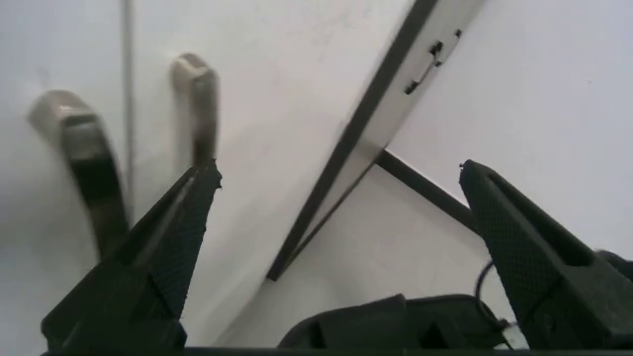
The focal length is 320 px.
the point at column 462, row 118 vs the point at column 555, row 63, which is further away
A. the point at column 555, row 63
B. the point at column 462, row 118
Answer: B
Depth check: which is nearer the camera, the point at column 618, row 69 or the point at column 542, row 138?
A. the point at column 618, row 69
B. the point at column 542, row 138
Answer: A
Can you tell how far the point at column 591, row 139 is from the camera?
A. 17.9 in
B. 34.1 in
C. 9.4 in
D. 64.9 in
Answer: B
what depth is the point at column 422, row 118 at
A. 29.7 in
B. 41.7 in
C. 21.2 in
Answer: B
